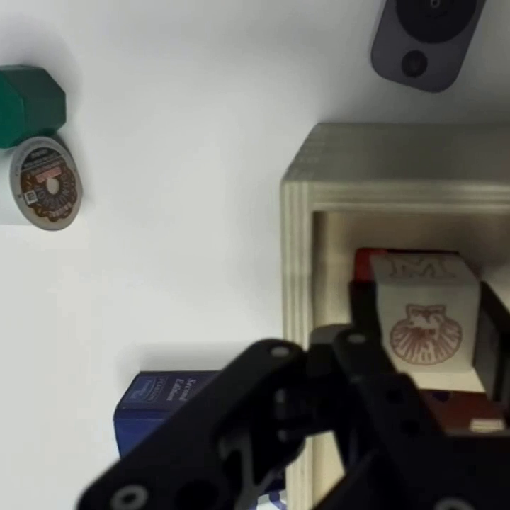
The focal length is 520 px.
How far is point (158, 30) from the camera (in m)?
0.271
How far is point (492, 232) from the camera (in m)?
0.167
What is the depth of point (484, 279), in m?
0.174
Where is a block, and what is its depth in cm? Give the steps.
Location: (7, 98)
Edges: (6, 66), (7, 147)
Apparent size = √((7 − 6)² + (147 − 66)²) = 81 px
Physical size ≈ 3.9 cm
Distance from the camera = focal length × physical size / apparent size = 520 × 3.9 / 81 = 25.0 cm
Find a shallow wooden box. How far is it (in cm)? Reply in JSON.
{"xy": [491, 192], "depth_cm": 14.8}
